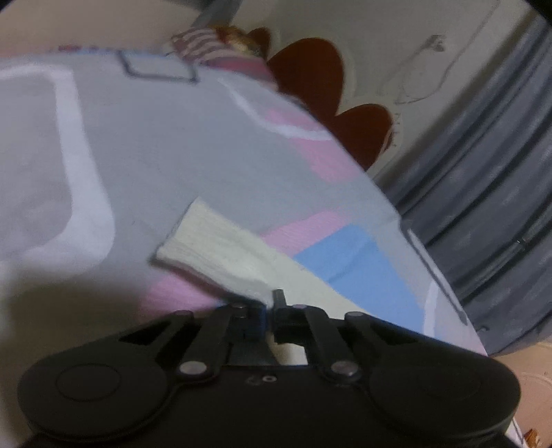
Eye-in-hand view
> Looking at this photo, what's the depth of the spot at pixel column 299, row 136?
35.2 cm.
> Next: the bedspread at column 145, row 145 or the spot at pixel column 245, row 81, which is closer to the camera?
The bedspread at column 145, row 145.
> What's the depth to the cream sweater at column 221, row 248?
15.2 cm.
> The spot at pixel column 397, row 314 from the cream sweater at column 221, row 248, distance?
19.5 cm.
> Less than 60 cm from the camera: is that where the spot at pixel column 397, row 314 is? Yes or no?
Yes.
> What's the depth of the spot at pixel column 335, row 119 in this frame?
127.4 cm.
